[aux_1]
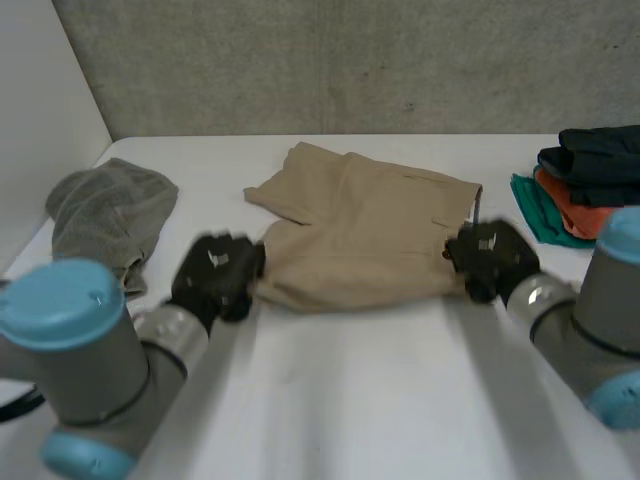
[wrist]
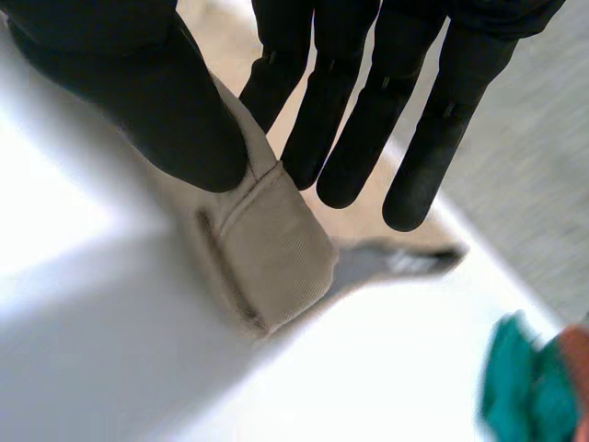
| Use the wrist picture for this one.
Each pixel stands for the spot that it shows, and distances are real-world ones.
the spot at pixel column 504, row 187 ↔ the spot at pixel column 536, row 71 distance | 167 mm |
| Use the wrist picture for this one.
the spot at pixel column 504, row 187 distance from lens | 552 mm |
